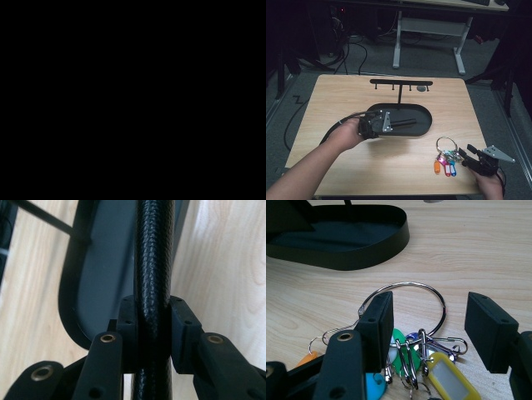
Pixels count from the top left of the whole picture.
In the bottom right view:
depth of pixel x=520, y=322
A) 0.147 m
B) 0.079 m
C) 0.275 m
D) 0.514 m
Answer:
A
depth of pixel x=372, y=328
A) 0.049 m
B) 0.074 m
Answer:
B
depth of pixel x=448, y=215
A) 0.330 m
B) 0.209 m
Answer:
A
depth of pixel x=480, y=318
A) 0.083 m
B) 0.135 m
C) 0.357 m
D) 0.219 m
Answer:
A
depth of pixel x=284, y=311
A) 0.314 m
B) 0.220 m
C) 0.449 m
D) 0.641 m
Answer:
B
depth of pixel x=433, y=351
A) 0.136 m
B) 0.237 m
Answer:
A
